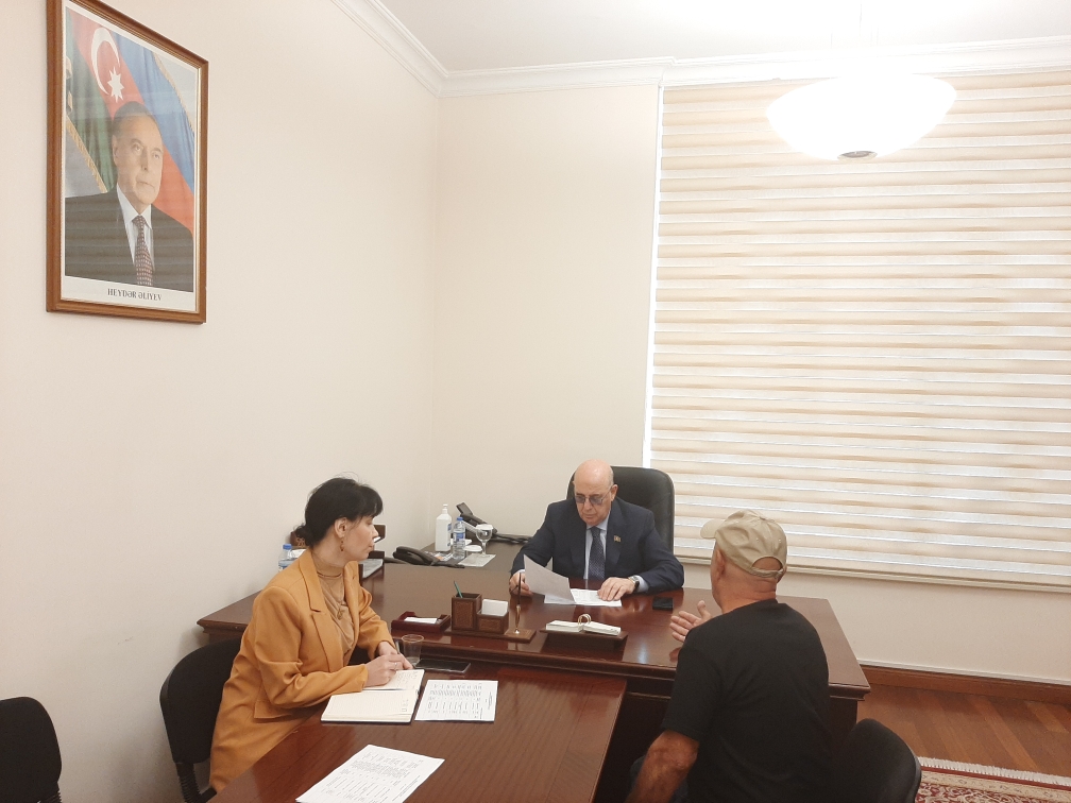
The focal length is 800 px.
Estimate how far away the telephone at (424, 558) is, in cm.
384.5
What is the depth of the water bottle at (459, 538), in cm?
393.1
